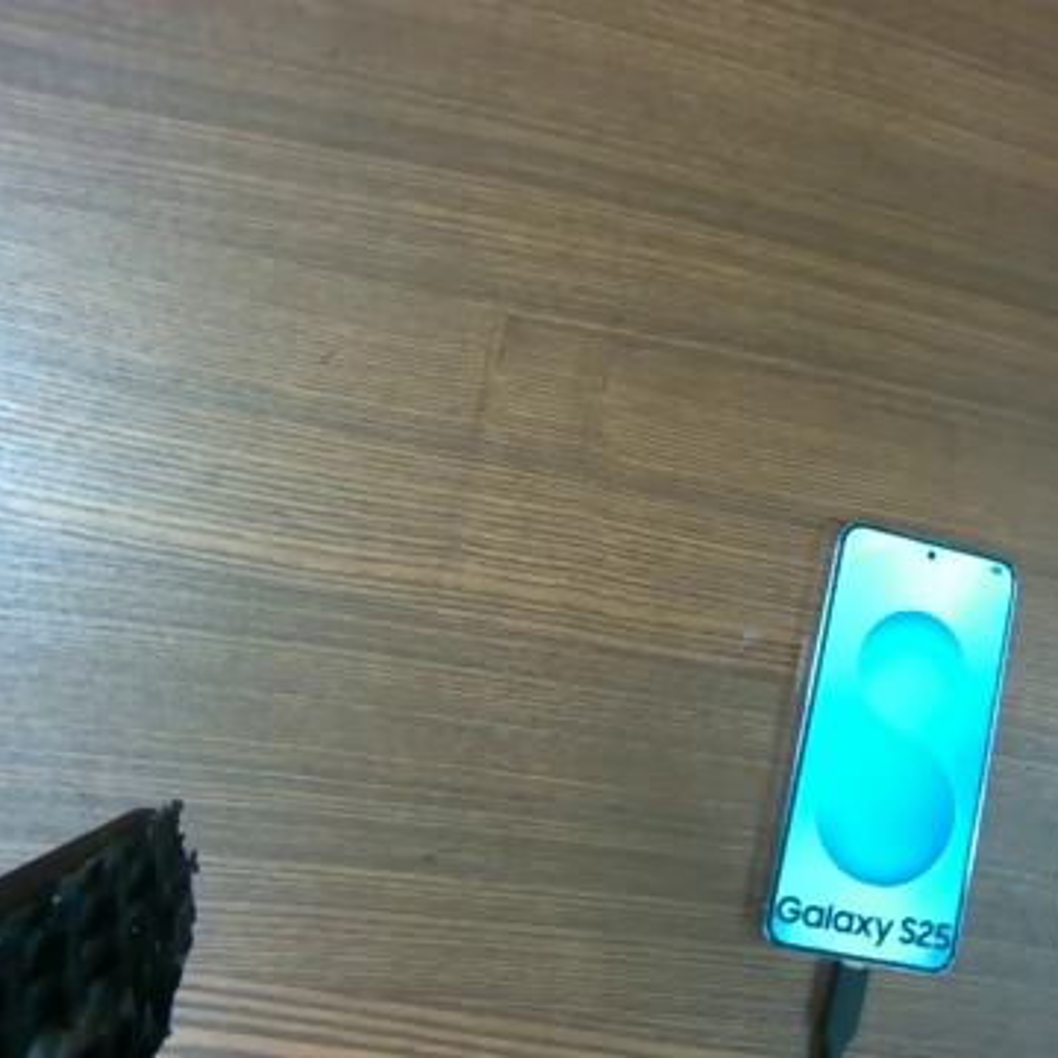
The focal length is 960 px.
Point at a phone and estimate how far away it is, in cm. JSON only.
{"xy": [921, 598], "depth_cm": 33.8}
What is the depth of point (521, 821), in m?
0.307
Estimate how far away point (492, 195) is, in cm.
32.7
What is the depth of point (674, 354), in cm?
33.6
